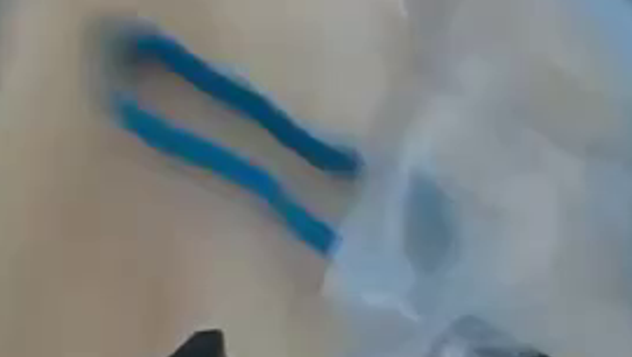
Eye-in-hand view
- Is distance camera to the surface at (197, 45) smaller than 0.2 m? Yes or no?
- No.
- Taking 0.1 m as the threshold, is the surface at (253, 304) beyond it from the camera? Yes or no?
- Yes.
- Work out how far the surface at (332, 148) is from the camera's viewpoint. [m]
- 0.292 m.
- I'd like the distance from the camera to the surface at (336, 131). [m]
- 0.297 m.
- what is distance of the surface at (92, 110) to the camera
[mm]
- 295 mm.
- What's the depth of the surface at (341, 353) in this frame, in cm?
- 24.7 cm.
